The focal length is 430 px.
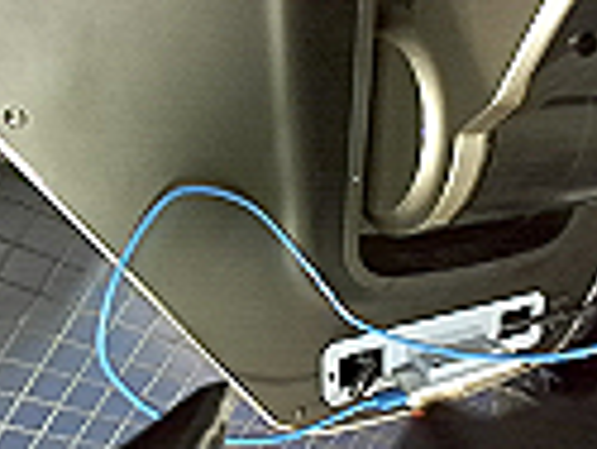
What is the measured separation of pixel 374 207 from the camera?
0.261m

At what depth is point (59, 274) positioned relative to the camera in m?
0.550

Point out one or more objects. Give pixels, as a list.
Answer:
- blue cable (107, 312)

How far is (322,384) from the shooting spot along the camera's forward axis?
0.321 m

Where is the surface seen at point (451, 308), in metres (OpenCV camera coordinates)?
(0.126, 0.069, 0.354)

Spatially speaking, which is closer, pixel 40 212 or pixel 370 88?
pixel 370 88

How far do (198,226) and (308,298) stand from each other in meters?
0.094

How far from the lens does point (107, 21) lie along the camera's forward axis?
0.721 feet

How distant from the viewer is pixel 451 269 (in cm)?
31.2

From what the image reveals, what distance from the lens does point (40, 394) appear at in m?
0.597

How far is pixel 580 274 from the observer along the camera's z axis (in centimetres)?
40.1

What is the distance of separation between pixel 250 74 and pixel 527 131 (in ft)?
0.495

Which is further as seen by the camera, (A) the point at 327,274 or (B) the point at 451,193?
(A) the point at 327,274

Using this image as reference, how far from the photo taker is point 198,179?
0.829ft

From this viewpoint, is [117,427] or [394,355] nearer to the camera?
[394,355]

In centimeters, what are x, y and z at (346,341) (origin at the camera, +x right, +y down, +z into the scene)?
(3.6, 8.8, 32.1)

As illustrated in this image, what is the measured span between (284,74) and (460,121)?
0.354 ft

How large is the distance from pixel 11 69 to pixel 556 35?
242mm
